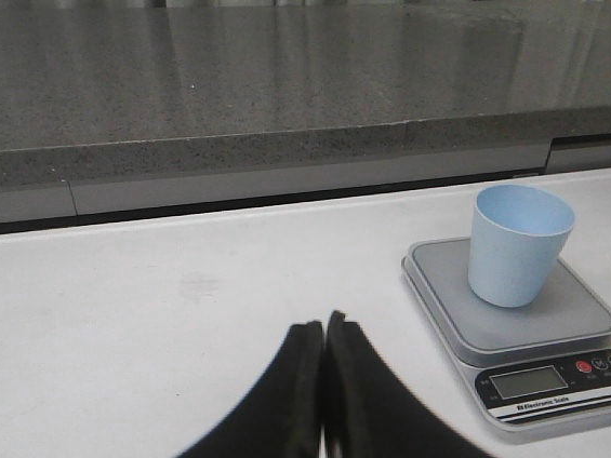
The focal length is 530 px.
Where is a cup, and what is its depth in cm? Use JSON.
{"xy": [530, 243], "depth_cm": 39.0}
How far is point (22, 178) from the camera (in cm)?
54.3
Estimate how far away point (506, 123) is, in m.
0.65
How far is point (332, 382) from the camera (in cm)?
10.4
